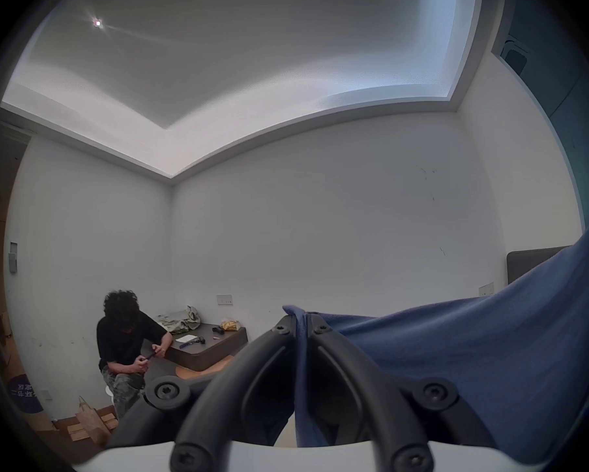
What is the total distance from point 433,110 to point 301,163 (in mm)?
1362

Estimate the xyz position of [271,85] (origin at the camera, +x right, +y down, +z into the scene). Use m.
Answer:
(-0.213, -1.295, 1.252)

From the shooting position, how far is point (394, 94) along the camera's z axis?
116.4 cm

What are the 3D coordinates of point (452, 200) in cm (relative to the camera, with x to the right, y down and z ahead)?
(118.3, -27.1, 103.9)

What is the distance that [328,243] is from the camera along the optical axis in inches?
51.47

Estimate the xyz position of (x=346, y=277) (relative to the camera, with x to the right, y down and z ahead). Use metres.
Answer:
(0.361, 0.291, 1.240)

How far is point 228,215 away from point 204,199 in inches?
15.74

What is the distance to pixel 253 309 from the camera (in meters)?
1.439

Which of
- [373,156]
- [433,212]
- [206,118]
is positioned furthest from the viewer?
[206,118]

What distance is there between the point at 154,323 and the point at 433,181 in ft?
7.696

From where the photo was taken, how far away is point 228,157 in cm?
168.5

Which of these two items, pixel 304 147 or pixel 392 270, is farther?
pixel 304 147

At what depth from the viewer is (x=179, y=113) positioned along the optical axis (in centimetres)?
128.6

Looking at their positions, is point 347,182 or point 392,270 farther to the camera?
point 347,182

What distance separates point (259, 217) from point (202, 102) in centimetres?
121.1

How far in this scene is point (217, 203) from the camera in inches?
66.16

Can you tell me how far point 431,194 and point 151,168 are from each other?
2648 mm

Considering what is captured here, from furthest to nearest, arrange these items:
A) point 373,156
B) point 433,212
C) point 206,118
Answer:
point 206,118
point 373,156
point 433,212

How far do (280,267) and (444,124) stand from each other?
191.8 cm

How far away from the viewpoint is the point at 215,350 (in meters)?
1.057

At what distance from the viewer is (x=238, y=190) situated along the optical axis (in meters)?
1.615

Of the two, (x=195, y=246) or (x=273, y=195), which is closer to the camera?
(x=273, y=195)

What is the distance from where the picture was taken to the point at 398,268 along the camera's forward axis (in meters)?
1.132
